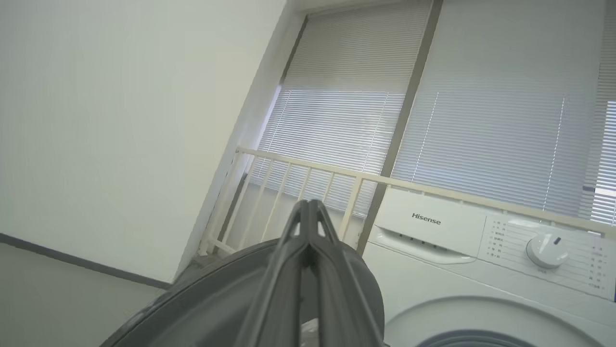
<question>Find the depth of the surface at <413, 217>. Use a full sentence.</question>
<answer>Looking through the camera, the surface at <413, 217> is about 51.4 centimeters away.</answer>
<question>Find the depth of the surface at <443, 312>. Use a full sentence.</question>
<answer>Looking through the camera, the surface at <443, 312> is about 45.3 centimeters away.</answer>
<question>Find the depth of the surface at <472, 298>. Use a full sentence.</question>
<answer>Looking through the camera, the surface at <472, 298> is about 43.5 centimeters away.</answer>
<question>Find the depth of the surface at <510, 274>. Use a full sentence.</question>
<answer>Looking through the camera, the surface at <510, 274> is about 41.0 centimeters away.</answer>
<question>Find the depth of the surface at <481, 282>. Use a full sentence.</question>
<answer>Looking through the camera, the surface at <481, 282> is about 43.0 centimeters away.</answer>
